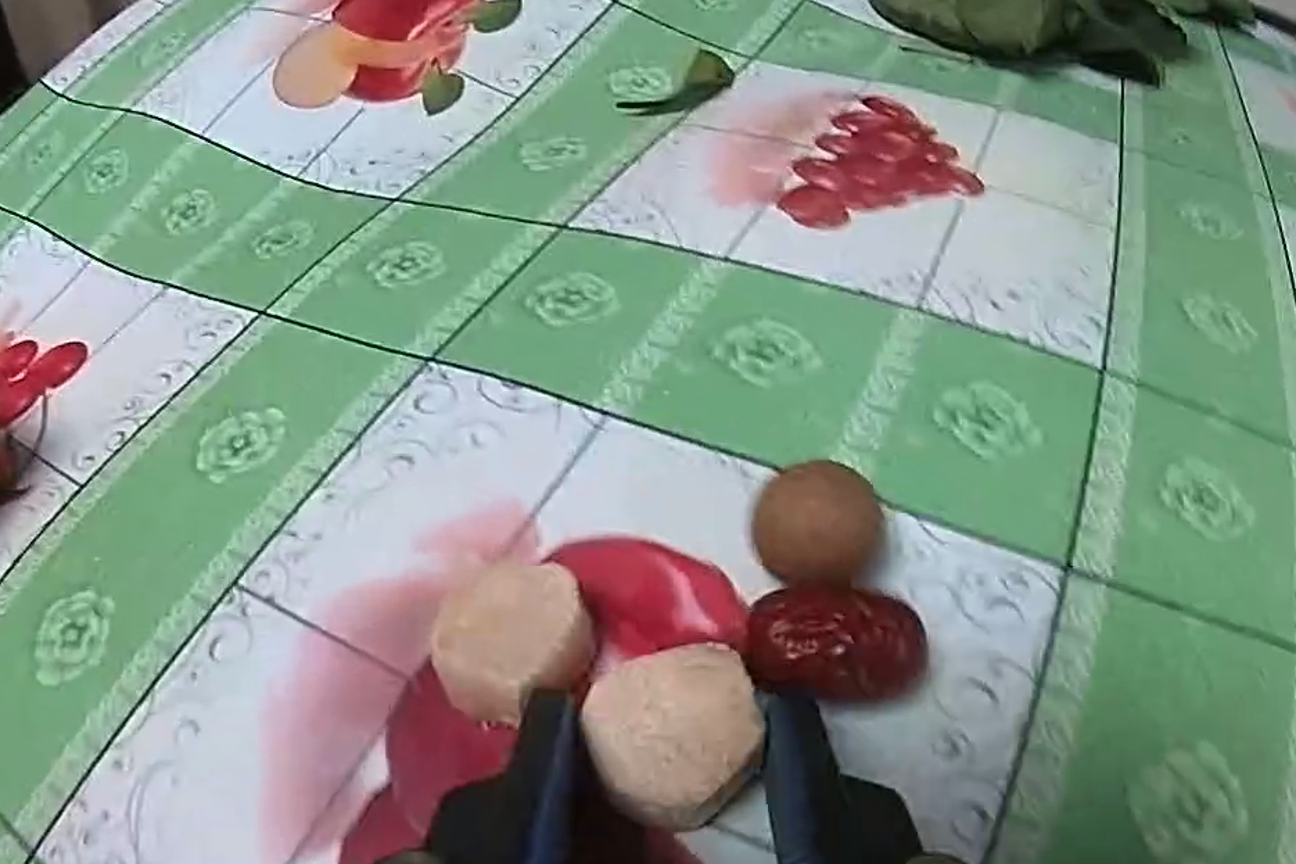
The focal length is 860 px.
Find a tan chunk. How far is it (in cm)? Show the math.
Location: (670, 726)
Edges: (649, 655), (703, 823)
Size in pixels = sqrt((703 - 649)^2 + (823 - 655)^2) = 176 px
Physical size ≈ 2.5 cm
Depth = focal length * physical size / size in pixels = 860 * 2.5 / 176 = 12.2 cm
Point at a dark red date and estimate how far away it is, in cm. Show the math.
Location: (815, 638)
Edges: (747, 639), (926, 648)
Size in pixels = sqrt((926 - 747)^2 + (648 - 639)^2) = 179 px
Physical size ≈ 2.8 cm
Depth = focal length * physical size / size in pixels = 860 * 2.8 / 179 = 13.5 cm
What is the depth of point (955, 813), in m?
0.116
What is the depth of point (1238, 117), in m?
0.273
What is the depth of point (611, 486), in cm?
15.9
